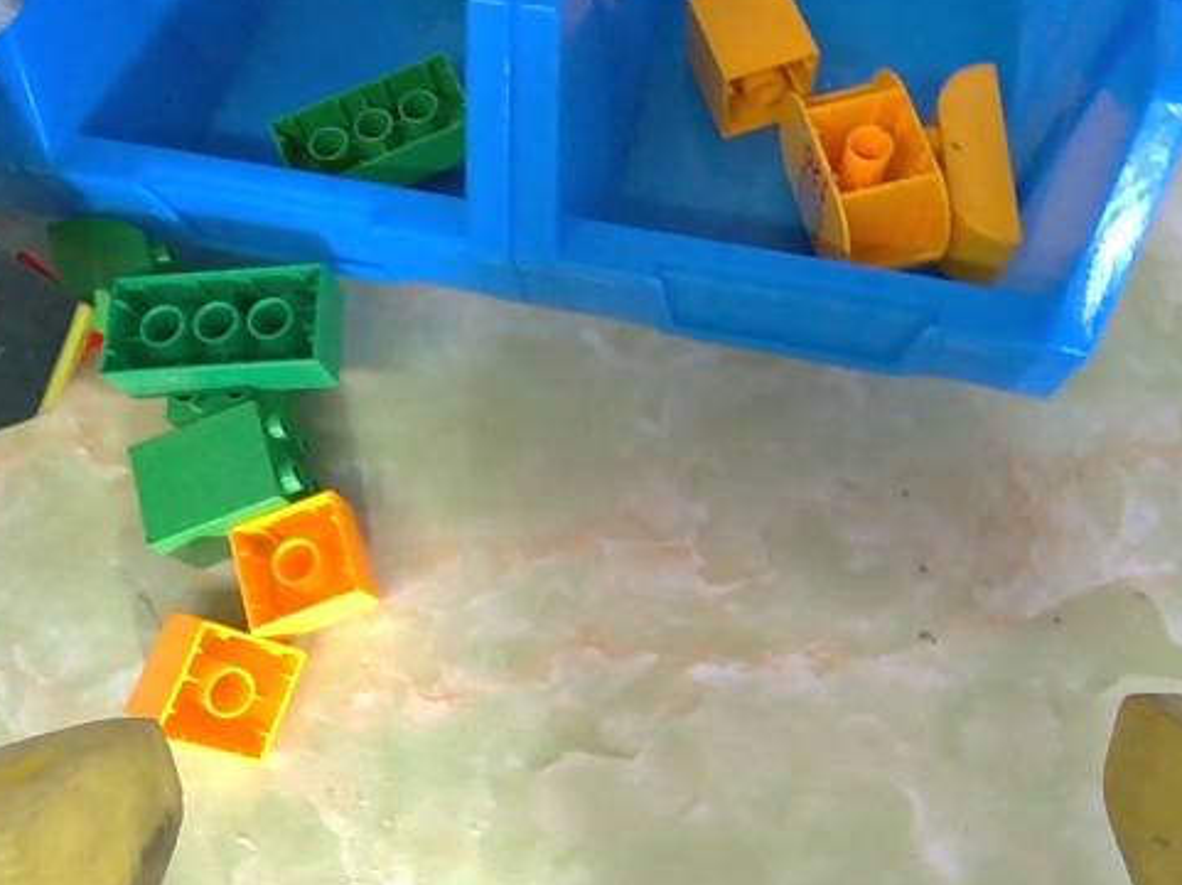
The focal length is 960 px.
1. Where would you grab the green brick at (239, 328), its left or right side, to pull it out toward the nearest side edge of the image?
left
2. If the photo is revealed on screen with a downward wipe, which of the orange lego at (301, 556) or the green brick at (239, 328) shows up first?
the green brick
